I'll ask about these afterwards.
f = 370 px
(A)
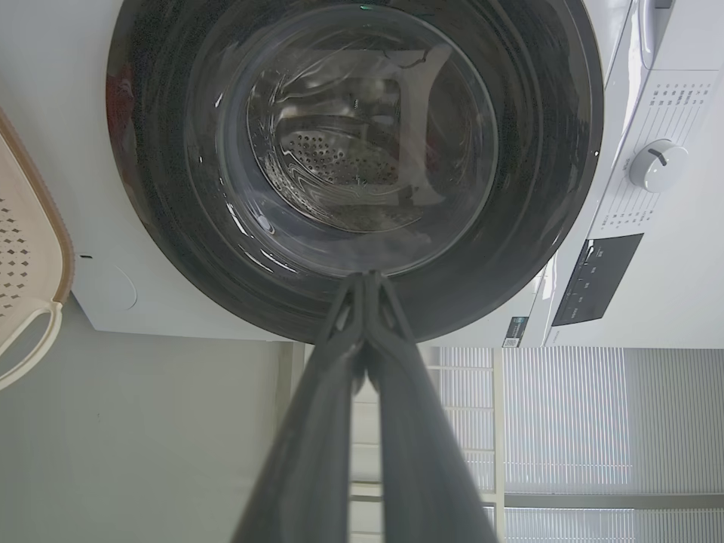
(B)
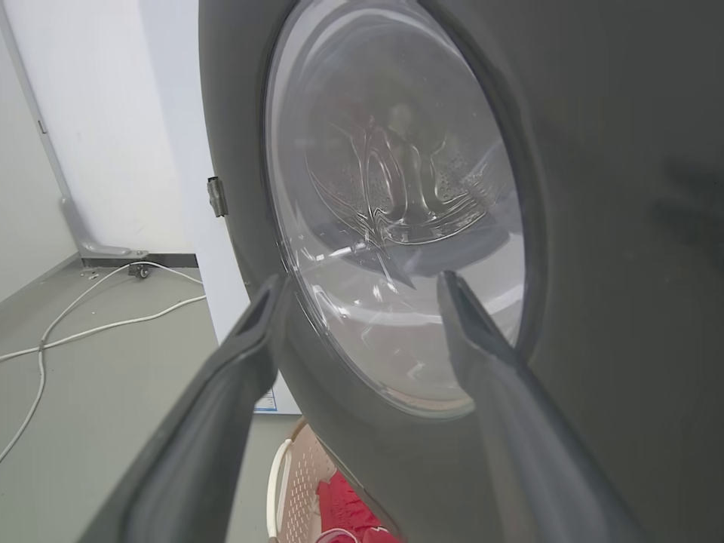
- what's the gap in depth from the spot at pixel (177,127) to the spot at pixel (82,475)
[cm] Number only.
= 19.5
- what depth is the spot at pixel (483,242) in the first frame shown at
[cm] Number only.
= 43.2
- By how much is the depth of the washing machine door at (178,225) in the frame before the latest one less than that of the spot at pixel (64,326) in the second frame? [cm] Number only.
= 56.4
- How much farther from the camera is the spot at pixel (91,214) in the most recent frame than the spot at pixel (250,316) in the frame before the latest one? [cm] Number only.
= 66.7
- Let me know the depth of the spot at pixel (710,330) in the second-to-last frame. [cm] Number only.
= 60.5
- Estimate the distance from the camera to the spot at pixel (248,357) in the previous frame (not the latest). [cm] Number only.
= 138.2
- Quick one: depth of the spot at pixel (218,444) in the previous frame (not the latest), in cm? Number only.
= 115.8
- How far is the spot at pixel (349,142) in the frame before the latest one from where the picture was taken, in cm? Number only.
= 44.0
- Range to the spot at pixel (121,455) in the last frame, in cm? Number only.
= 65.6
